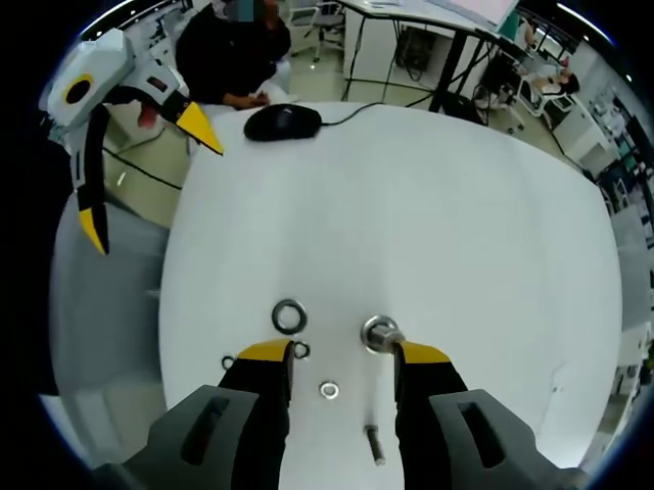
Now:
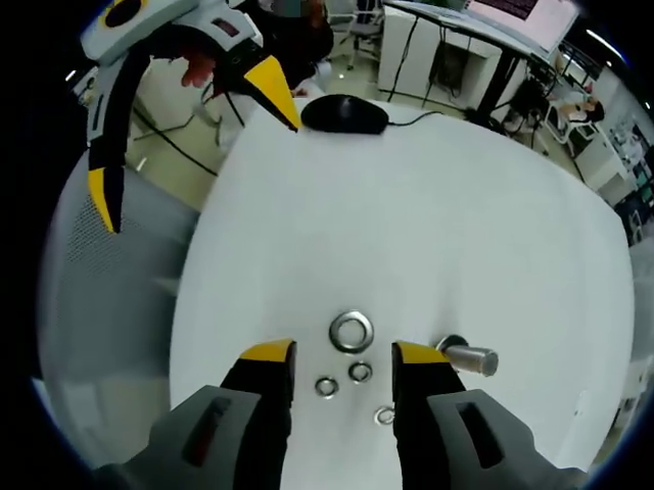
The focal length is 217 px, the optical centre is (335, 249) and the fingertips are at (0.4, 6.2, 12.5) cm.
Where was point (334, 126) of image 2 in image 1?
[272, 135]
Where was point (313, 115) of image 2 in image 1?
[253, 128]
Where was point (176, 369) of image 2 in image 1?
[167, 371]
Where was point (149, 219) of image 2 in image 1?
[130, 241]
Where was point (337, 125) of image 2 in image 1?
[275, 133]
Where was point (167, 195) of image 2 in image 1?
[140, 219]
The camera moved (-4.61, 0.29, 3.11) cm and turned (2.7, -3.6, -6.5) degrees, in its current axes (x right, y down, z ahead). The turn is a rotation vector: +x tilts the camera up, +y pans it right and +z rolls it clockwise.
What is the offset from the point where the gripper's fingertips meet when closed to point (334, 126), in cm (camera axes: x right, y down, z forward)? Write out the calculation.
In image 1: (272, 135)
Lens distortion: too large to triangulate
Depth by eye ≈ 23.0 cm
Right of the camera ≈ 0.0 cm
Down from the camera ≈ -14.8 cm
From the fingertips = (right, down, depth) - fingertips = (0.0, -14.8, 23.0) - (0.4, 6.2, 12.5) = (-0.4, -21.0, 10.5) cm
Between the fingers? no
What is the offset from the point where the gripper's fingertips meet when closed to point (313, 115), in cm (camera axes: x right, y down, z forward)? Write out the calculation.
In image 1: (253, 128)
Lens distortion: too large to triangulate
Depth by eye ≈ 22.7 cm
Right of the camera ≈ -2.7 cm
Down from the camera ≈ -16.3 cm
From the fingertips = (right, down, depth) - fingertips = (-2.7, -16.3, 22.7) - (0.4, 6.2, 12.5) = (-3.1, -22.5, 10.2) cm
Between the fingers? no
